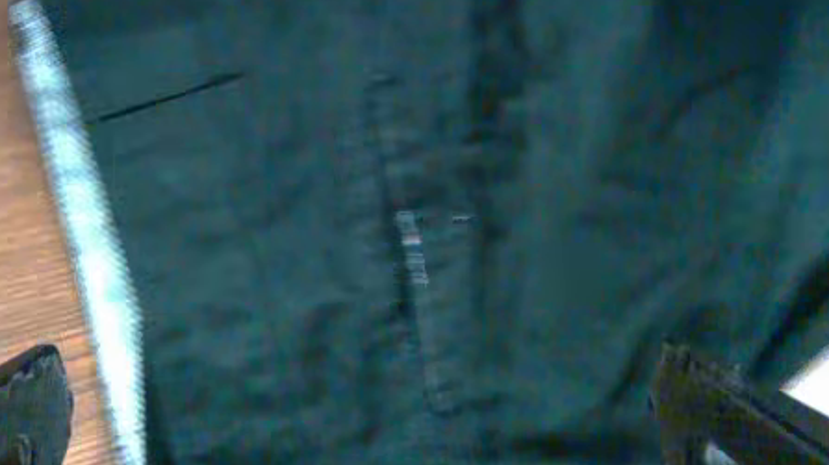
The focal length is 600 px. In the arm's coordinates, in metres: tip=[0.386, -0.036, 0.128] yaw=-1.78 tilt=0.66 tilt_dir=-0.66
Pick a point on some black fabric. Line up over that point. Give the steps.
Black fabric: pixel (522, 130)
Spot straight below the gripper: (241, 296)
Error right in the image ≈ 0.122 m
Error up in the image ≈ 0.071 m
Image right, in the arm's axes = (cos(yaw), sin(yaw)) = (cos(-1.78), sin(-1.78)) = (-0.208, -0.978)
Image up, in the arm's axes = (-sin(yaw), cos(yaw)) = (0.978, -0.208)
Move = error right × image right + error up × image up = 0.122 × (-0.208, -0.978) + 0.071 × (0.978, -0.208) = (0.044, -0.134) m
Goal = tip + move = (0.386, -0.036) + (0.044, -0.134) = (0.430, -0.170) m
Length of the move = √(0.044² + (-0.134)²) = 0.141 m
Lined up already (within 0.02 m)? 0.141 ≥ 0.02, so no
